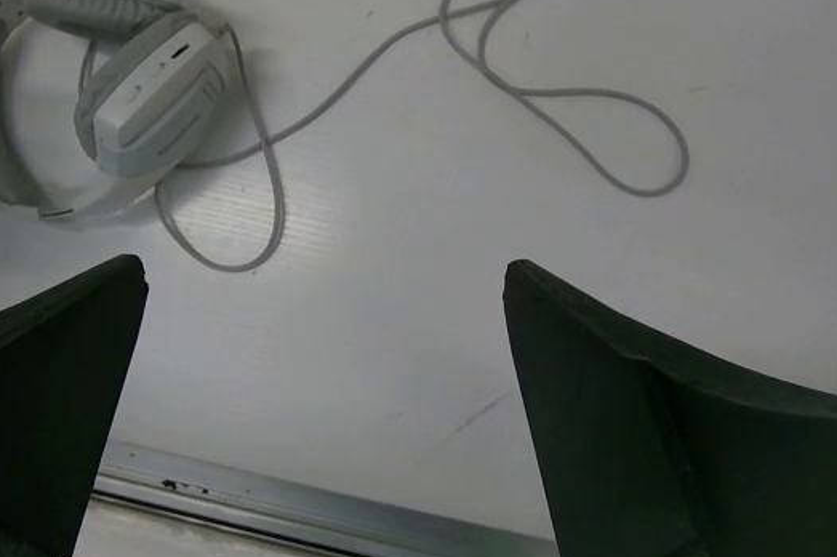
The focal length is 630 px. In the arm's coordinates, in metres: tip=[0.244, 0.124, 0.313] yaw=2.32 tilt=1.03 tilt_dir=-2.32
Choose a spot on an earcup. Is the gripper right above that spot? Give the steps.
Earcup: at (144, 44)
Spot straight below the gripper: (393, 283)
Gap right in the image ≈ -0.150 m
Gap up in the image ≈ 0.147 m
Image right, in the arm's axes = (cos(yaw), sin(yaw)) = (cos(2.32), sin(2.32)) = (-0.681, 0.732)
Image up, in the arm's axes = (-sin(yaw), cos(yaw)) = (-0.732, -0.681)
Move = gap right × image right + gap up × image up = -0.150 × (-0.681, 0.732) + 0.147 × (-0.732, -0.681) = (-0.005, -0.210) m
Target = tip + move = (0.244, 0.124) + (-0.005, -0.210) = (0.239, -0.086) m
Length of the move = √((-0.005)² + (-0.210)²) = 0.210 m
Lined up (within 0.02 m)? 0.210 ≥ 0.02, so no
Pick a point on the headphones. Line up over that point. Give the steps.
Headphones: at (144, 108)
Spot straight below the gripper: (393, 283)
Gap right in the image ≈ -0.146 m
Gap up in the image ≈ 0.104 m
Image right, in the arm's axes = (cos(yaw), sin(yaw)) = (cos(2.32), sin(2.32)) = (-0.681, 0.732)
Image up, in the arm's axes = (-sin(yaw), cos(yaw)) = (-0.732, -0.681)
Move = gap right × image right + gap up × image up = -0.146 × (-0.681, 0.732) + 0.104 × (-0.732, -0.681) = (0.023, -0.178) m
Target = tip + move = (0.244, 0.124) + (0.023, -0.178) = (0.267, -0.054) m
Length of the move = √(0.023² + (-0.178)²) = 0.179 m
Lined up already (within 0.02 m)? 0.179 ≥ 0.02, so no
